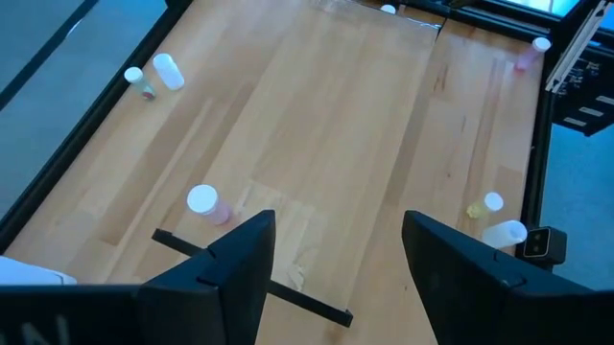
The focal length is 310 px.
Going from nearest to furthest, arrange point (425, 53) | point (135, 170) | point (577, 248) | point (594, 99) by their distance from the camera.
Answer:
point (425, 53), point (135, 170), point (594, 99), point (577, 248)

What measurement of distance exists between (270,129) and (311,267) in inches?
6.60

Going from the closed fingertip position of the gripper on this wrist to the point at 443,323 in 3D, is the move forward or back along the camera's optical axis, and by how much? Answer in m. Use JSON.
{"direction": "back", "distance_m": 0.030}

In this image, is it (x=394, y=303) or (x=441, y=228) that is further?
(x=394, y=303)

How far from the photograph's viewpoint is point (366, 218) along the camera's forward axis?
33.8cm

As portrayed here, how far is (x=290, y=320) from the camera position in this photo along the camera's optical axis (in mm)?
430

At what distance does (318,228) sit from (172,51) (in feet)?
1.586

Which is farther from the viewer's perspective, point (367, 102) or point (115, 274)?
point (115, 274)

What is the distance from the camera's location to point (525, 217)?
493 millimetres

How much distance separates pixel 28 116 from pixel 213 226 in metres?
1.765

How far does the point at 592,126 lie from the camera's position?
719mm

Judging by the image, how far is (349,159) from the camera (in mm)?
363

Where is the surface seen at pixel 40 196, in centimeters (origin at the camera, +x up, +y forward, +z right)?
(-3.4, 48.1, -42.2)

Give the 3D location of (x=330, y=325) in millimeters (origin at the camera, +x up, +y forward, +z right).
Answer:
(-209, 430, 28)

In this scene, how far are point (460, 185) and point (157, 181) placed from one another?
0.494 meters

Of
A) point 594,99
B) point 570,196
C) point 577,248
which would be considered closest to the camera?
point 594,99

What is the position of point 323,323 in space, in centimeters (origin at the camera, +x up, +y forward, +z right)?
(-20.6, 43.1, 1.9)

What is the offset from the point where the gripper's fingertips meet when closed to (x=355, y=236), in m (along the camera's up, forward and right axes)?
(-0.046, 0.221, 0.038)

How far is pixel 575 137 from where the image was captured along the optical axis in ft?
4.849

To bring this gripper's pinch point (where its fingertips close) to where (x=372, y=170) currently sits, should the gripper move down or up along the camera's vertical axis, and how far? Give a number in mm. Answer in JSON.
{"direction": "up", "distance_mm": 25}

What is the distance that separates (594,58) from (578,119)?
0.162 metres

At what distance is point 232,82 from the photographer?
574 mm

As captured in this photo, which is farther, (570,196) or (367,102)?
(570,196)

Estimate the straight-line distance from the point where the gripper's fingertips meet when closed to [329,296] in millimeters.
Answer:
223

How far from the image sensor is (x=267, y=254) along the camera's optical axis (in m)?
0.094

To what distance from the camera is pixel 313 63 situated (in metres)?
0.413

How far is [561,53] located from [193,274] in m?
0.753
